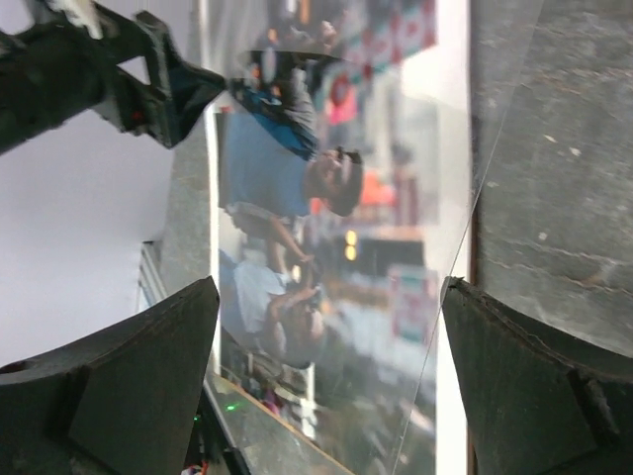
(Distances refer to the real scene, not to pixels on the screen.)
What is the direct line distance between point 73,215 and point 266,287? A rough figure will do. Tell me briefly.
They're about 39 centimetres apart.

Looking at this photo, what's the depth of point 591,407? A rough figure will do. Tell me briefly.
Estimated at 6 centimetres.

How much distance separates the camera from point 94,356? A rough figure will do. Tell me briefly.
8 centimetres.

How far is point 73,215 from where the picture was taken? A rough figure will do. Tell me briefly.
Close to 59 centimetres.

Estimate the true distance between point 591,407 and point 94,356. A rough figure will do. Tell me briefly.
Approximately 9 centimetres.

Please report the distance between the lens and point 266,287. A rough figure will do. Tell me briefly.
34 centimetres, roughly.

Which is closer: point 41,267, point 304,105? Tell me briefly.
I'd say point 304,105.

